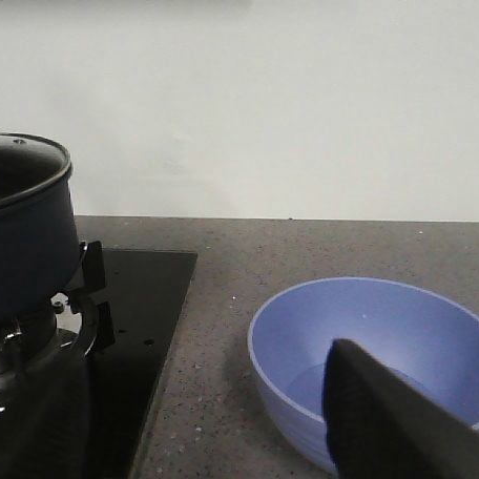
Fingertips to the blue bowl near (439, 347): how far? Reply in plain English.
The Euclidean distance from the gripper fingertips to the blue bowl near (439, 347) is 27.5 cm.
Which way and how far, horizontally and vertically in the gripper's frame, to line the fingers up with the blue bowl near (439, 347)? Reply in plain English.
The sideways and vertical offset from the gripper's axis to the blue bowl near (439, 347) is 15.5 cm to the right and 11.5 cm down.
